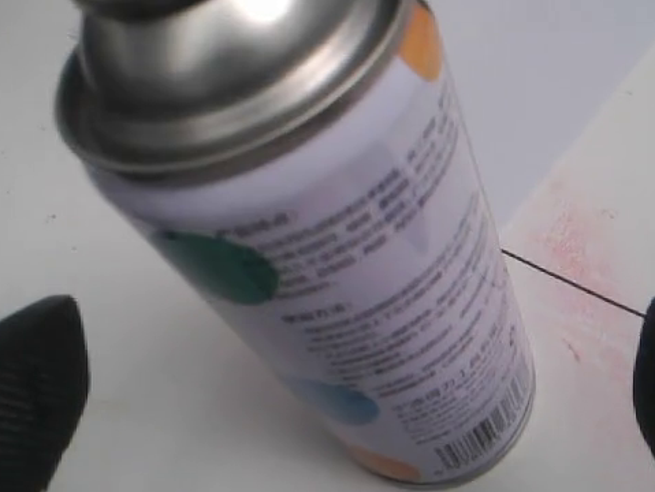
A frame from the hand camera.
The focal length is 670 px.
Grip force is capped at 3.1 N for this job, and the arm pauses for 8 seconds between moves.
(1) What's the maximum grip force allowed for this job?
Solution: The grip force is capped at 3.1 N.
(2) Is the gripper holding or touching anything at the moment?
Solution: No, its dark fingers are at the edges of the view and don't appear to be touching anything.
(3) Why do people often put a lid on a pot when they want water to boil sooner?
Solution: A lid traps heat and steam, so less energy escapes and the water heats up faster.
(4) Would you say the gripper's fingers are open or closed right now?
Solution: They are wide open.
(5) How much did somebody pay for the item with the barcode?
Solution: I can't tell what it cost from the photo.
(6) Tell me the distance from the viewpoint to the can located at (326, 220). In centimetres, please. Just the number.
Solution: 9.5
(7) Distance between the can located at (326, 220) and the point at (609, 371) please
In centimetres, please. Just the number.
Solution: 12.7
